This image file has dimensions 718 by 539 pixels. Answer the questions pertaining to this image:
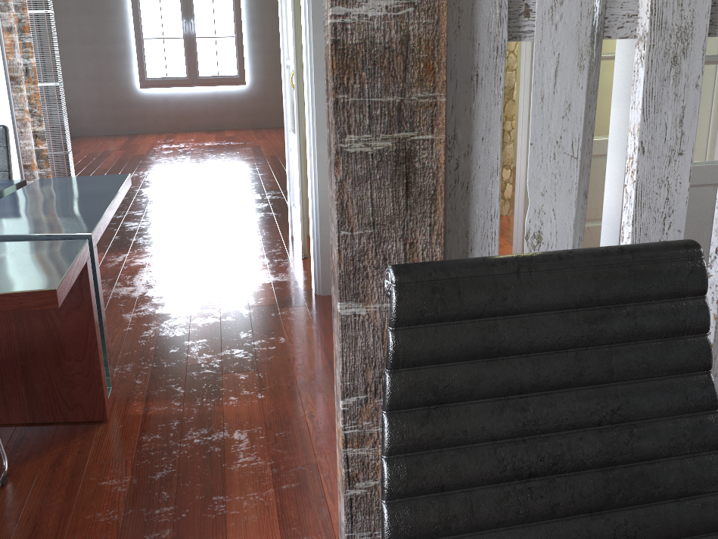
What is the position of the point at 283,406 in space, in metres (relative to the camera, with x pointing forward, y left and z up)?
(2.49, 0.28, -0.50)

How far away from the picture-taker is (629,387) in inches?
34.5

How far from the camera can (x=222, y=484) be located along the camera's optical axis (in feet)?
6.79

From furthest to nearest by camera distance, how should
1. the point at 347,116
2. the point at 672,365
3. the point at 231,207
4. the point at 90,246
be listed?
the point at 231,207, the point at 90,246, the point at 347,116, the point at 672,365

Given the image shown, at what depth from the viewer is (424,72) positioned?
100 centimetres

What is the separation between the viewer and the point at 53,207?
270 centimetres

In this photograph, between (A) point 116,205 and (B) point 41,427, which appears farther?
(A) point 116,205

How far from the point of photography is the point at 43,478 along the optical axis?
2113 millimetres

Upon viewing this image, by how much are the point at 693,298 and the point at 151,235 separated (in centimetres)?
428

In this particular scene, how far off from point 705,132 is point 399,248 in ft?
11.4

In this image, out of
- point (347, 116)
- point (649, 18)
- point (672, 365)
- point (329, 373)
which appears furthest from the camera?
point (329, 373)

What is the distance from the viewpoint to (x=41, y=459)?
86.7 inches

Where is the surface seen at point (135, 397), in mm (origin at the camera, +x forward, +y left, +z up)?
(2569, 847, -485)

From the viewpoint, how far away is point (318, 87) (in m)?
3.19

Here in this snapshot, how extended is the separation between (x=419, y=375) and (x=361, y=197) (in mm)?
339

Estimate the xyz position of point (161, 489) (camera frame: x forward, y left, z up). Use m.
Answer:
(2.05, 0.59, -0.66)

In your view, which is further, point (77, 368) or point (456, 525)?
point (77, 368)

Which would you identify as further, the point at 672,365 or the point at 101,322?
the point at 101,322

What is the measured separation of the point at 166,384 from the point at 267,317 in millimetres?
721

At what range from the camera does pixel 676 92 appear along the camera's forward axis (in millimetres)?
1148

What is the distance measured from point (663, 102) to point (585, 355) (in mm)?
549

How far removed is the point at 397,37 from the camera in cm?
98

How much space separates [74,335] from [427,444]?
1813 mm
